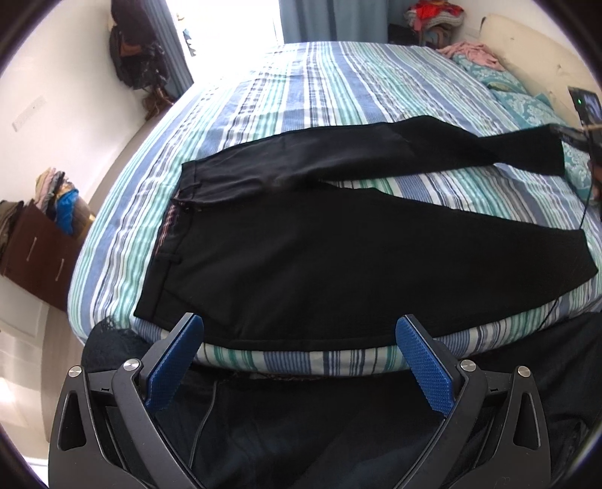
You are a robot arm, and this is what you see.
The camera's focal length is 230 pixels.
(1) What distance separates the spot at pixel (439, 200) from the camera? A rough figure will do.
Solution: That's 329 millimetres.
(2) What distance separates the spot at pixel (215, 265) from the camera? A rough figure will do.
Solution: That's 297 millimetres.
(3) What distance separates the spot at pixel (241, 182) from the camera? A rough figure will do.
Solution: That's 365 millimetres.
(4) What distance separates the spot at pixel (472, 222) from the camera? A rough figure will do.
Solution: That's 294 millimetres.
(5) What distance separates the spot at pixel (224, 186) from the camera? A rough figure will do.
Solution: That's 372 millimetres.
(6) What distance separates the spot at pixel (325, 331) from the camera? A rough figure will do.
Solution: That's 243 millimetres.
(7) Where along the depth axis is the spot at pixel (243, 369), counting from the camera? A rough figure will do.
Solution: 260 millimetres from the camera.
